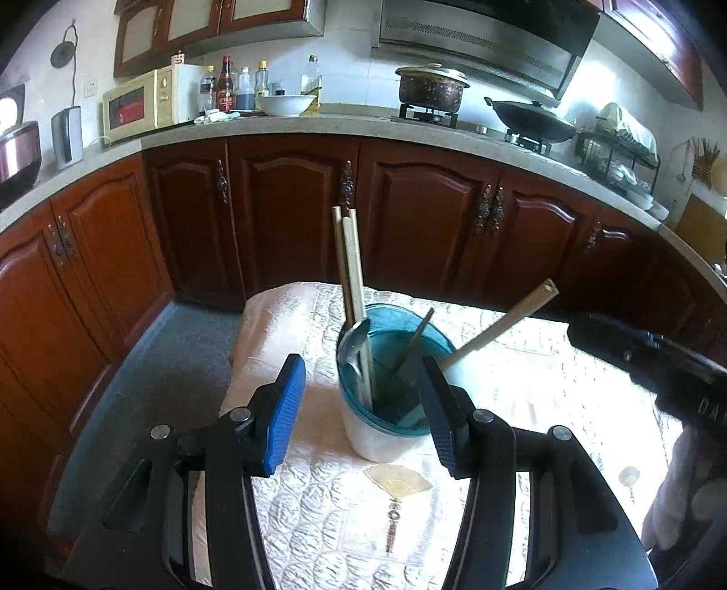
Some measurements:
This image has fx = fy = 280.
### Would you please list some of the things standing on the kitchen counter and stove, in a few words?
Bottles, a white bowl, a lidded pot, a dark pan, a dish rack

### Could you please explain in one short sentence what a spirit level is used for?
A spirit level is used to check whether a surface is perfectly horizontal or vertical.

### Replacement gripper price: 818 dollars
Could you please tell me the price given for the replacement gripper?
818 dollars

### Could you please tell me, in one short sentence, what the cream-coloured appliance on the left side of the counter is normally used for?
It is a microwave, normally used for heating food.

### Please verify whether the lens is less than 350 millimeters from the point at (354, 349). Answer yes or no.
Yes

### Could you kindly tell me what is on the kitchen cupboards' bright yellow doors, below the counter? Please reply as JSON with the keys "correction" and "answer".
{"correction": "The cupboard doors below the counter are reddish-brown, not bright yellow.", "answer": "They have ornate metal handles."}

